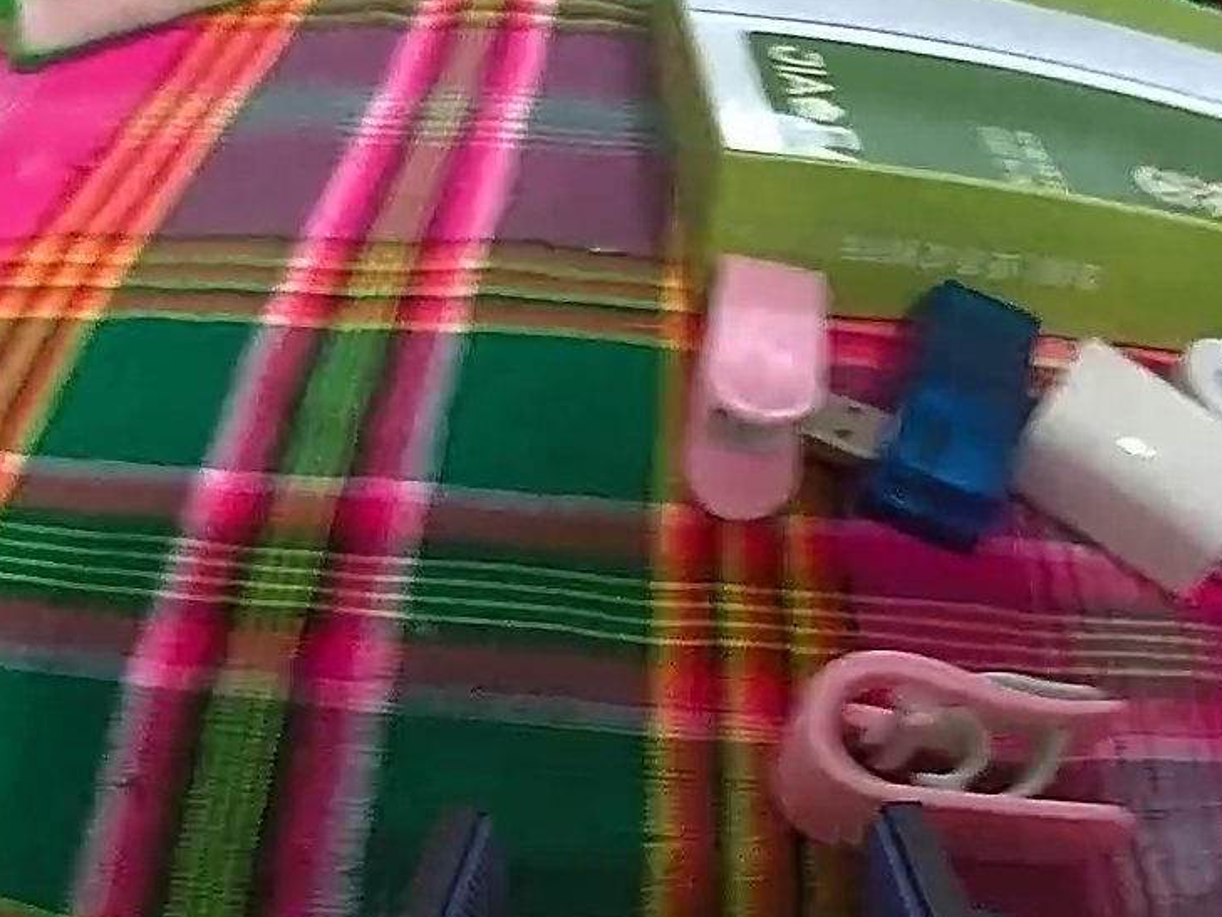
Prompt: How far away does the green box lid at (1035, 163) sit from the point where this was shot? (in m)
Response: 0.244 m

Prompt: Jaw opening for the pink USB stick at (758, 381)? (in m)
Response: 0.019 m

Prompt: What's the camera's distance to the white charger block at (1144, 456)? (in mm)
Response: 158 mm

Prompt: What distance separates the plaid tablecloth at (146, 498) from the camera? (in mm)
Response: 152 mm

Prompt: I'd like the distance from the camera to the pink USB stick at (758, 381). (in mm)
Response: 149 mm

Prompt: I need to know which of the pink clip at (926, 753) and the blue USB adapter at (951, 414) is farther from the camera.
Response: the blue USB adapter

